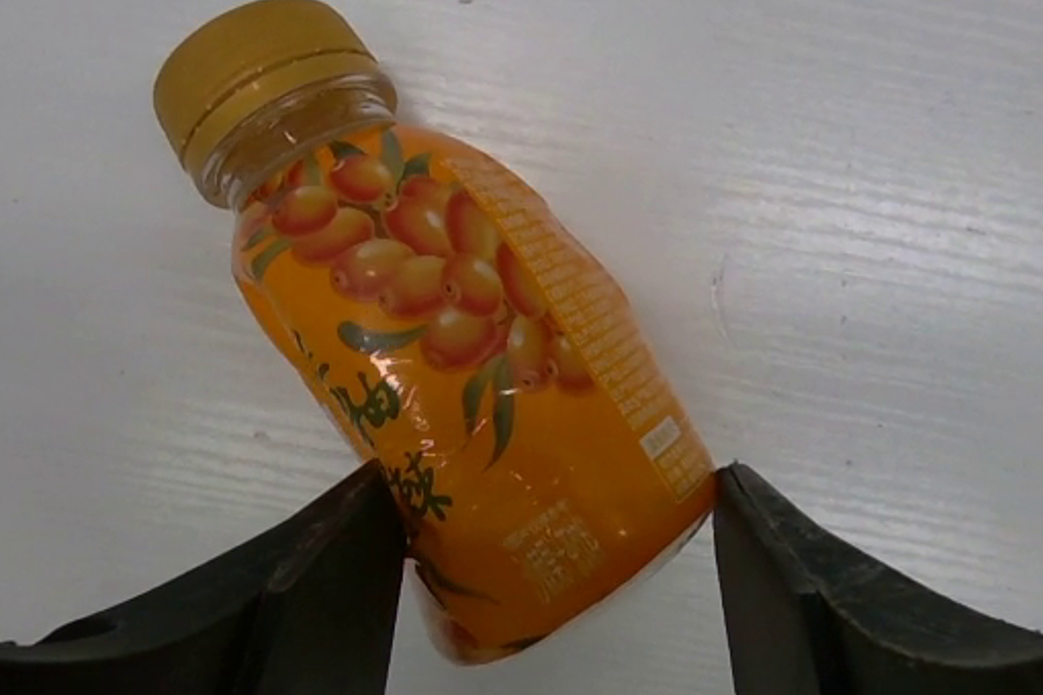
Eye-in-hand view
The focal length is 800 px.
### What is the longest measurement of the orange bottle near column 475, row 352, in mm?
around 114 millimetres

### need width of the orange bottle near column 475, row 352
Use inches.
around 1.9 inches

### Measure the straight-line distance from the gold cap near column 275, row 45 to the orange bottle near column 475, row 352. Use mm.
around 63 millimetres

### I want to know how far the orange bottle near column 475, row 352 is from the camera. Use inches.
around 4.8 inches

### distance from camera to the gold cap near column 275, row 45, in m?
around 0.132 metres

